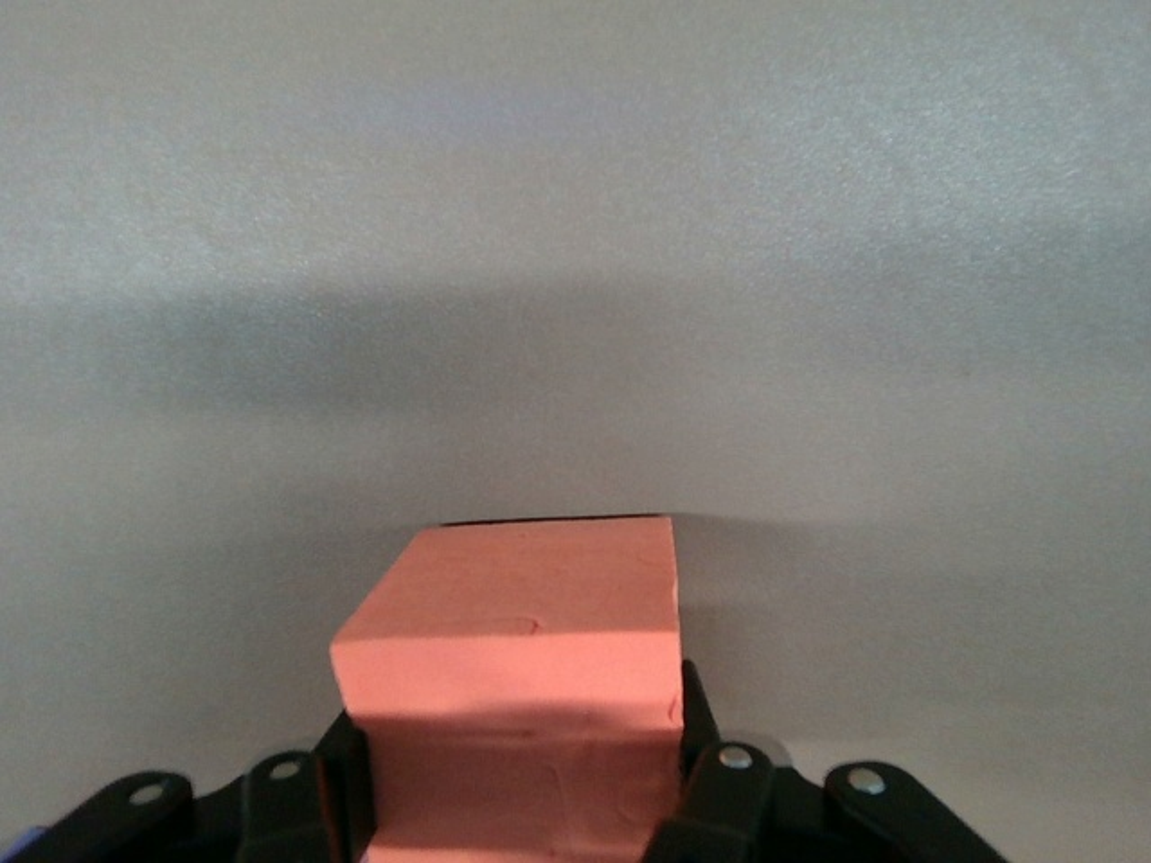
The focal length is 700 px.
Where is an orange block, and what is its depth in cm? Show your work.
Position in the image: (506, 664)
Edge pixels: (344, 700), (680, 688)
Size in pixels = √((680 - 344)² + (700 - 688)²) = 336 px
Physical size ≈ 6.0 cm
Distance = focal length × physical size / size in pixels = 700 × 6.0 / 336 = 12.5 cm
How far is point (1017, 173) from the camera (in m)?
0.148
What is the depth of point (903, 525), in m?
0.168
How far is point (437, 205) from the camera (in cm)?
16.0
